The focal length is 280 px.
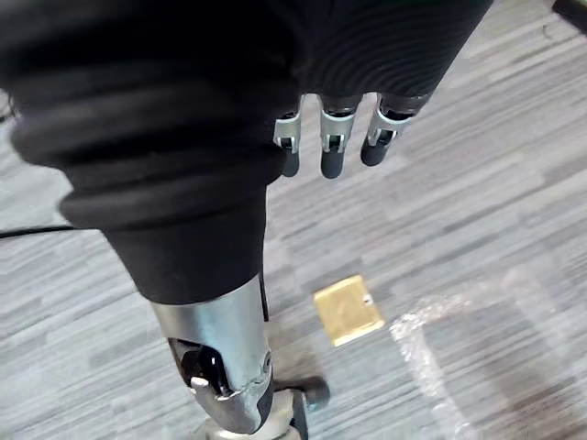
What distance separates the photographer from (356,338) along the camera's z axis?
1.805 ft

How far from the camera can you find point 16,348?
2.338 ft

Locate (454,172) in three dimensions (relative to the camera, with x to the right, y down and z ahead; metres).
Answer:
(0.380, -0.132, 0.629)

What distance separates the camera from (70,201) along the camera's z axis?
0.093 metres

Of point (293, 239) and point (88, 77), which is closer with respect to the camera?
point (88, 77)

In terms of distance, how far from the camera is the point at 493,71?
0.701 m

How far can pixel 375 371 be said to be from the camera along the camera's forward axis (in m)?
0.524

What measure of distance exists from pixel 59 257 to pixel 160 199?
3.100 feet

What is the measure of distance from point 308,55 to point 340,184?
63.9cm

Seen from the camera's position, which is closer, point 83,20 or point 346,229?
point 83,20

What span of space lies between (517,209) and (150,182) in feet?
2.349

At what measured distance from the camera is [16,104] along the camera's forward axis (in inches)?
2.93

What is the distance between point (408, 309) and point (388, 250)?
0.410ft

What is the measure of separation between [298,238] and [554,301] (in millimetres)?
502

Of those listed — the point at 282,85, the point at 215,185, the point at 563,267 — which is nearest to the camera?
the point at 282,85

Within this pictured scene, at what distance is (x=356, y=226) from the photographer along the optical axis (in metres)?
0.627

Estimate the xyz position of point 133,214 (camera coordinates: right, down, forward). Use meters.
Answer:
(-0.051, -0.005, 0.091)

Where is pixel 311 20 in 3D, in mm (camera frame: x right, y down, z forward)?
(4, -35, 46)

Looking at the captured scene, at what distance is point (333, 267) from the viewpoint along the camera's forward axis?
0.604 metres

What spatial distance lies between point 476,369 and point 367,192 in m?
0.406

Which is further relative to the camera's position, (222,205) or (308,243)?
(308,243)

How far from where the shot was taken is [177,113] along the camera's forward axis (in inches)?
2.89

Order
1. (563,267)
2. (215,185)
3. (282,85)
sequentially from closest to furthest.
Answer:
(282,85) < (215,185) < (563,267)
